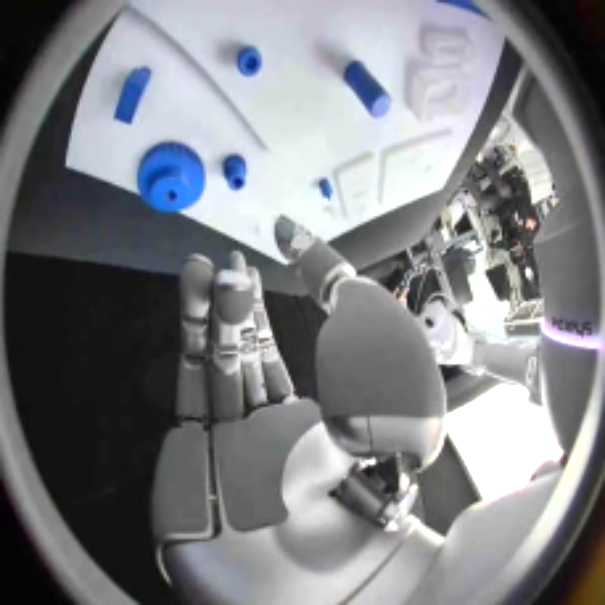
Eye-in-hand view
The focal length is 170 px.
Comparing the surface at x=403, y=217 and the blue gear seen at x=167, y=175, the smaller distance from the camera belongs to the blue gear seen at x=167, y=175.
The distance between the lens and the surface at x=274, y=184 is 17.5 centimetres.
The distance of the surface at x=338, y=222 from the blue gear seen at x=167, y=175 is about 27.5 centimetres.
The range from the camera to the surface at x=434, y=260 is 108.9 centimetres.
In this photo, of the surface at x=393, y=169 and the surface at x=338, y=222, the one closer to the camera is the surface at x=393, y=169.
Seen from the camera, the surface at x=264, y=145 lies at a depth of 12.7 centimetres.
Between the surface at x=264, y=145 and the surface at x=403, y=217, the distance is 38.4 centimetres.
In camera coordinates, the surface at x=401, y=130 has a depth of 13.0 centimetres.
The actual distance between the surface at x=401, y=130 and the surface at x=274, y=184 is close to 15.5 centimetres.
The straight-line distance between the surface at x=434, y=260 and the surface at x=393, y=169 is 132.4 centimetres.
